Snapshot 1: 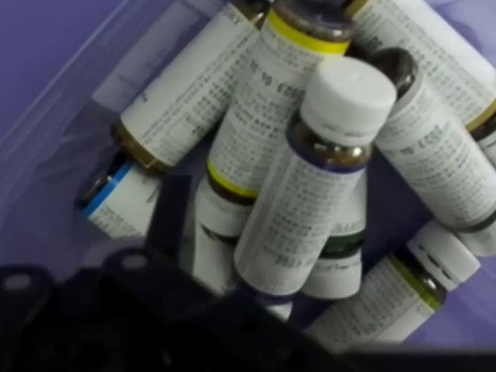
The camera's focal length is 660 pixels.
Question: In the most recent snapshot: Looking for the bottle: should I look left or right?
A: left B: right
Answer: B

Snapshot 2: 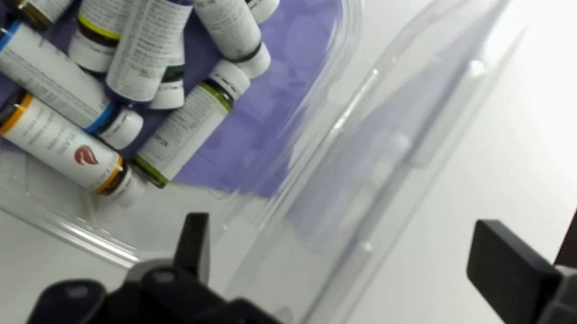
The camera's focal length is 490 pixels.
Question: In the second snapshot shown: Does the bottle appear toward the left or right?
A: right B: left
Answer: B

